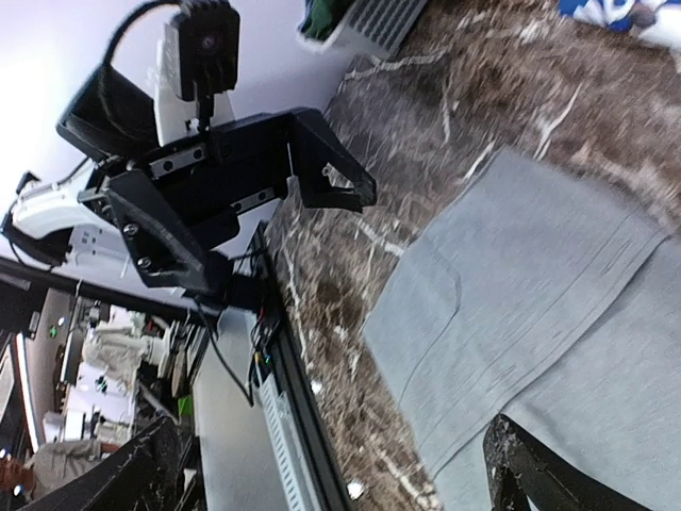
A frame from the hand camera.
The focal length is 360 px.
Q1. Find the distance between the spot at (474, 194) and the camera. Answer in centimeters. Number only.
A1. 28

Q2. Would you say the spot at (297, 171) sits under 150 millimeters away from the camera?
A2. no

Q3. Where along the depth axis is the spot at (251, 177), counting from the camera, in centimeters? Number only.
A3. 23

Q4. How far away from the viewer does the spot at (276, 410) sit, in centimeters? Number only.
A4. 48

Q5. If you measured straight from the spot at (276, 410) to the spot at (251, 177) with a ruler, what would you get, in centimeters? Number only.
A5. 37

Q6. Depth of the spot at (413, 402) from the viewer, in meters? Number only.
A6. 0.27

